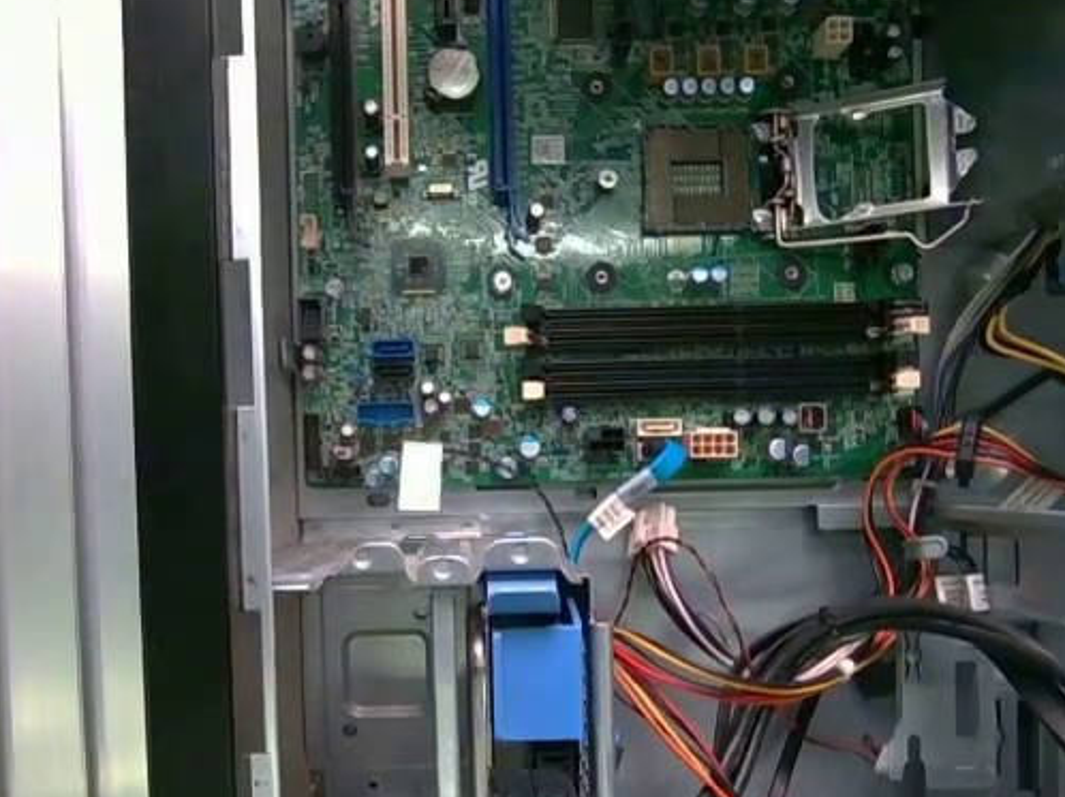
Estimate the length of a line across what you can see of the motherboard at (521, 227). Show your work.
Actual span ≈ 22.9 cm
Endpoints: (298, 227), (890, 227)
Apparent span = 890 - 298 = 592 px
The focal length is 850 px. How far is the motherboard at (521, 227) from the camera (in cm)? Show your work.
Distance from the camera = focal length · actual span / apparent span = 850 · 22.9 / 592 = 32.9 cm
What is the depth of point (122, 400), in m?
0.354
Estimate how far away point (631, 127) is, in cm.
33.2
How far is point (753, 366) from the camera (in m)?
0.328
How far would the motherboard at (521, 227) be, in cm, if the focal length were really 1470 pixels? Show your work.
Distance from the camera = focal length · actual span / apparent span = 1470 · 22.9 / 592 = 56.9 cm
